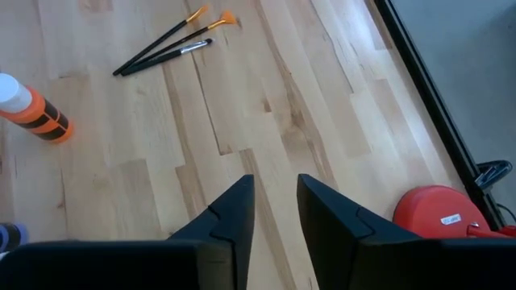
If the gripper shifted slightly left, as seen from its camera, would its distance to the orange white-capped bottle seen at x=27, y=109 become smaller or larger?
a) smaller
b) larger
a)
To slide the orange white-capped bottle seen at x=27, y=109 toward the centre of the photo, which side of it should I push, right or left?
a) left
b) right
a)
